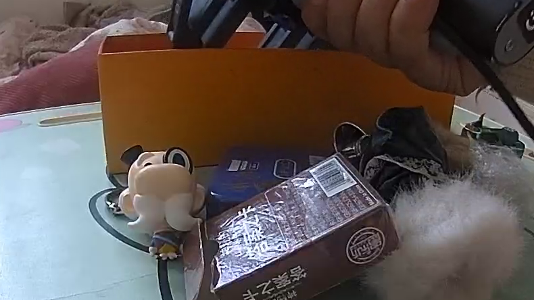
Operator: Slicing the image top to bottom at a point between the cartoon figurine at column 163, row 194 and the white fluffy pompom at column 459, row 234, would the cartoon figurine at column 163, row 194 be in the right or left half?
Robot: Left.
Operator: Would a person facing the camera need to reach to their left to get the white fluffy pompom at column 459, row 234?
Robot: Yes.
